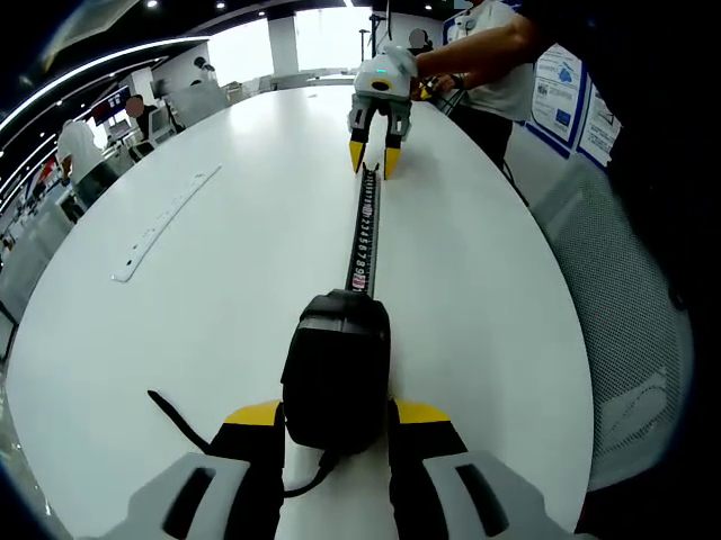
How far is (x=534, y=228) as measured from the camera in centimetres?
27.2

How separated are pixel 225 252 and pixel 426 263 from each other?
21.6 centimetres

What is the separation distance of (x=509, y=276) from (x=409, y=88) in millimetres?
271

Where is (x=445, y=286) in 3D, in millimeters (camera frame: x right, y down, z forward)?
(91, 1, 212)

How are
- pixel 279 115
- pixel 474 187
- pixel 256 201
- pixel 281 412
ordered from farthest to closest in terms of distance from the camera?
1. pixel 279 115
2. pixel 474 187
3. pixel 256 201
4. pixel 281 412

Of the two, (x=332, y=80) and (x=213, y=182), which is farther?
(x=332, y=80)

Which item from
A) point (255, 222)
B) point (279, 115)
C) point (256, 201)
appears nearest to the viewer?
point (255, 222)

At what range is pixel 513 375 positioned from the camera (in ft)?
0.515

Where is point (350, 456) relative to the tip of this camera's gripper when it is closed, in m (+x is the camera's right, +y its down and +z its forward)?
(-0.002, 0.056, 0.015)

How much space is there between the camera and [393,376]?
0.539ft

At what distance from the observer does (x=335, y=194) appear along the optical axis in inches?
11.88

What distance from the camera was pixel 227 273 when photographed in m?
0.222

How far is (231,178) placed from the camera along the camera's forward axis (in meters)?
0.350

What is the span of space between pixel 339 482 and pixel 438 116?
95.9 centimetres

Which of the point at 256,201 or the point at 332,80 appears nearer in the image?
the point at 256,201

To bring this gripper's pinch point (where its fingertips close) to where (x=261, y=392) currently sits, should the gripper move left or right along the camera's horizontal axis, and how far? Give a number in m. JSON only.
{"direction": "left", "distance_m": 0.068}

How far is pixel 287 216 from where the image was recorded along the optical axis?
0.274 m

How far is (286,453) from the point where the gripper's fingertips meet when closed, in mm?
75

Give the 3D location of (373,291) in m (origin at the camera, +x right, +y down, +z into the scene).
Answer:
(0.021, 0.006, 0.207)

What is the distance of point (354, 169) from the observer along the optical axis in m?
0.327

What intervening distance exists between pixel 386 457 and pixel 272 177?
0.386m

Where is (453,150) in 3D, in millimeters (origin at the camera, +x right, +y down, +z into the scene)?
(231, -299, 428)

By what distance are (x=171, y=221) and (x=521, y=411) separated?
1.604 ft

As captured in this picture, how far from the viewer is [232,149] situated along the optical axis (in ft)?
1.480

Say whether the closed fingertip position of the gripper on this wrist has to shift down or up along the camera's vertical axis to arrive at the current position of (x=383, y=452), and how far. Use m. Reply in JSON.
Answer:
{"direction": "down", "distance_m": 0.054}

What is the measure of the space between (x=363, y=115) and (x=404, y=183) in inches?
4.88

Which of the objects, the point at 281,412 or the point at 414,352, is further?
the point at 414,352
